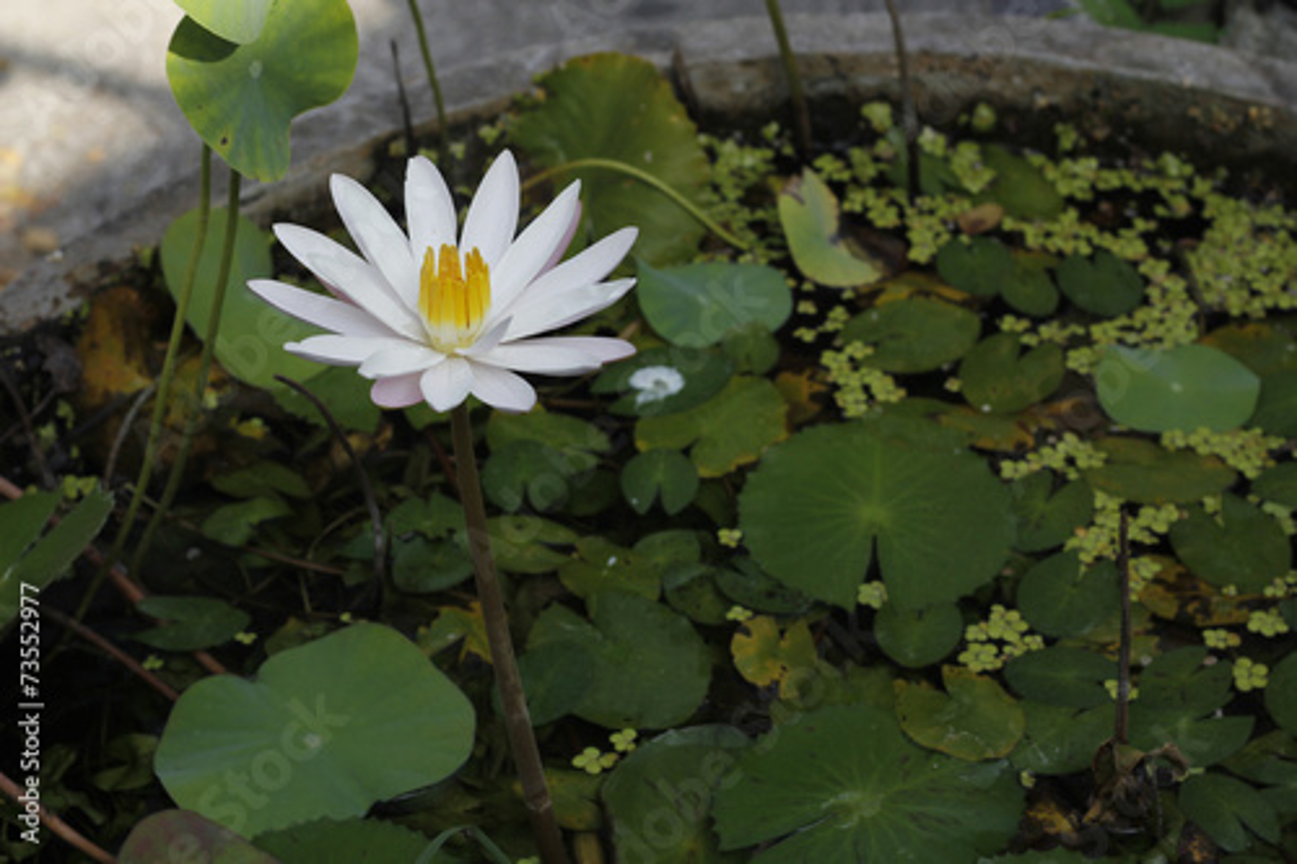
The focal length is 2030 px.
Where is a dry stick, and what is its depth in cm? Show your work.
Pixel: (1124, 636)
Edge pixels: (1124, 509), (1124, 743)
Size in the image = 743 - 509 = 234 px
Actual size: about 7.7 cm
Depth = focal length * actual size / size in the image = 2030 * 7.7 / 234 = 66.8 cm
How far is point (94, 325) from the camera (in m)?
0.878
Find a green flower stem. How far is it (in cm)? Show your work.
Pixel: (164, 380)
Edge pixels: (81, 613), (211, 151)
Size in the image = sqrt((211 - 81)^2 + (613 - 151)^2) = 480 px
Actual size: about 17.4 cm
Depth = focal length * actual size / size in the image = 2030 * 17.4 / 480 = 73.6 cm
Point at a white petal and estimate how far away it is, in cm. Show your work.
Pixel: (351, 278)
Edge pixels: (276, 227), (421, 333)
Size in the image = sqrt((421 - 276)^2 + (333 - 227)^2) = 180 px
Actual size: about 5.3 cm
Depth = focal length * actual size / size in the image = 2030 * 5.3 / 180 = 59.8 cm
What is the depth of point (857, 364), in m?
0.893
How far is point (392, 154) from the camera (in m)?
0.956
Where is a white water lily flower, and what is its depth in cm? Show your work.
Pixel: (452, 291)
Edge pixels: (250, 286), (623, 294)
Size in the image = sqrt((623 - 250)^2 + (294 - 286)^2) = 373 px
Actual size: about 10.9 cm
Depth = focal length * actual size / size in the image = 2030 * 10.9 / 373 = 59.3 cm
